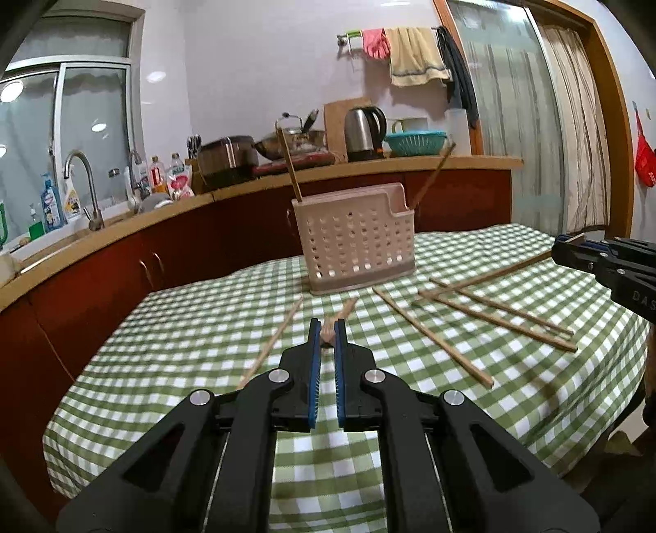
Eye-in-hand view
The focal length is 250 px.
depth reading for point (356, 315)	33 cm.
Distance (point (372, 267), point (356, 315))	9 cm.
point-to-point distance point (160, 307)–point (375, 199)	46 cm.
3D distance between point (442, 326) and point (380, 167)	57 cm.
